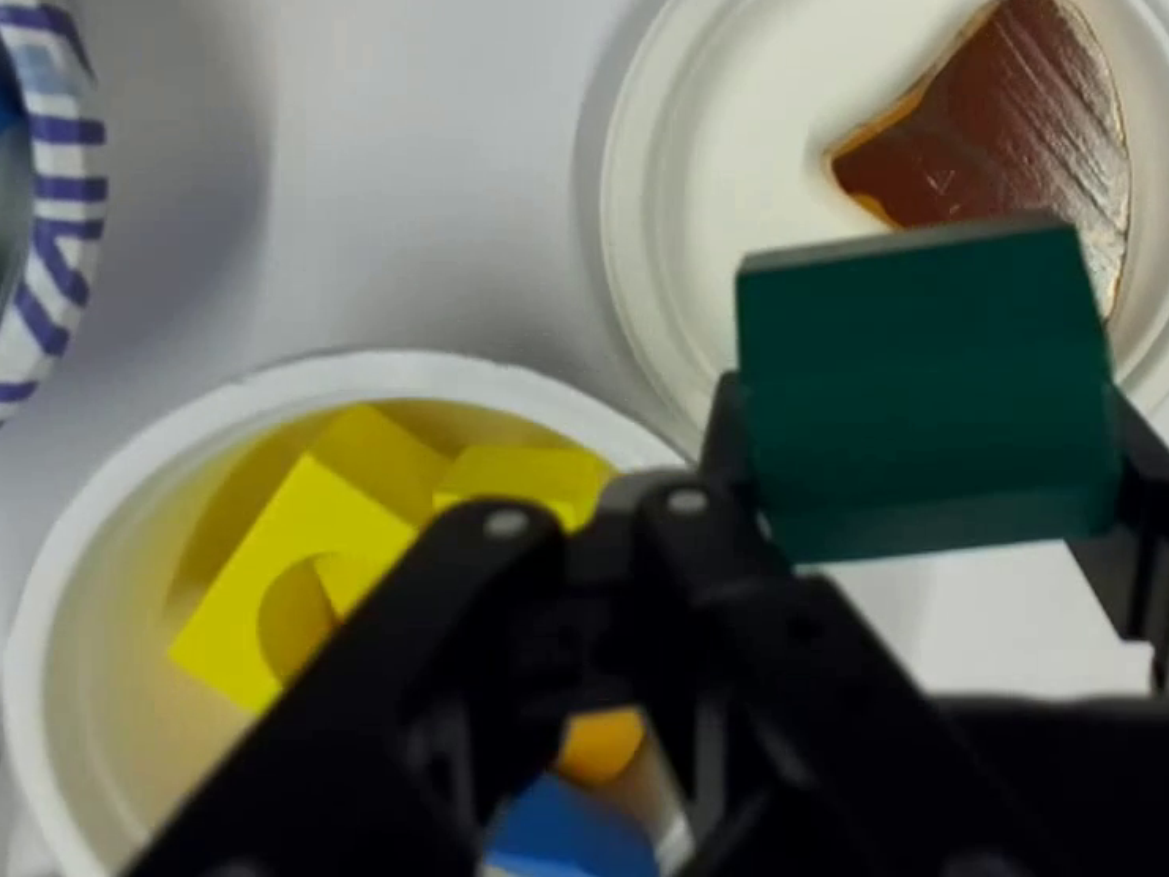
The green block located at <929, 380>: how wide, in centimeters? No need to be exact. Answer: 4cm
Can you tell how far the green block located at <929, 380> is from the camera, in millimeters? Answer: 137mm
